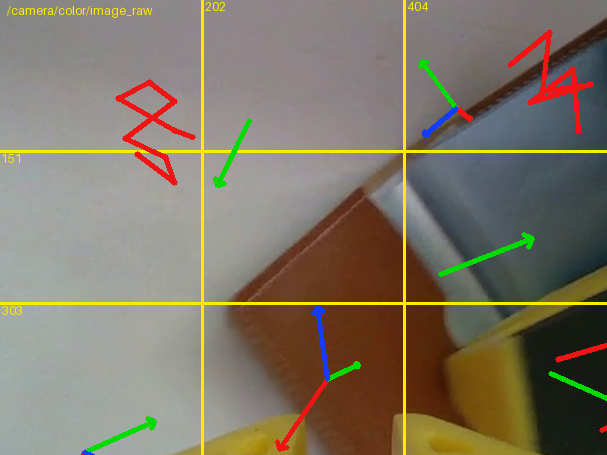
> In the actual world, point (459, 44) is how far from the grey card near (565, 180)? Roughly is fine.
58 millimetres
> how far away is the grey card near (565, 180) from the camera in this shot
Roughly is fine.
198 millimetres
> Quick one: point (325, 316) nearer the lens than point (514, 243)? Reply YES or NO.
YES
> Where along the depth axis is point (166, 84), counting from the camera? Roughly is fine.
167 millimetres
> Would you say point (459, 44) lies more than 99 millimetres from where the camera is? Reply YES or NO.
YES
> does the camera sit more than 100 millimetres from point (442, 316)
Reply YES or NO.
YES
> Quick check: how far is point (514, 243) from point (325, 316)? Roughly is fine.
69 millimetres
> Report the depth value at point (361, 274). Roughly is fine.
174 millimetres
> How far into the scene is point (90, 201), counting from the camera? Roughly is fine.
160 millimetres
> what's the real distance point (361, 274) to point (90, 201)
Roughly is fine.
75 millimetres
